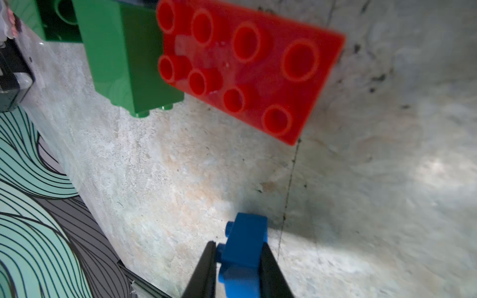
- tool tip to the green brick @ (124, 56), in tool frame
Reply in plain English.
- About 4.3 cm to the left, 9.0 cm up and 1.0 cm forward.
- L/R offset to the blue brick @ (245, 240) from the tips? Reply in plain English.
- Roughly 0.5 cm to the right.
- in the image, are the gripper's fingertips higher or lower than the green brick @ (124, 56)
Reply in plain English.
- In the image, the gripper's fingertips appear lower than the green brick @ (124, 56).
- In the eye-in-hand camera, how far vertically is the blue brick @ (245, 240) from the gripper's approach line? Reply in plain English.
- 1.0 cm up in the wrist view.
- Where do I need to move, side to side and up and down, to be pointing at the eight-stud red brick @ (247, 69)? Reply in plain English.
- It needs 0.4 cm to the right and 8.6 cm up.
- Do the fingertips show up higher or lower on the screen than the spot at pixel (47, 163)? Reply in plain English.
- In the photo, the fingertips appear lower than the spot at pixel (47, 163).
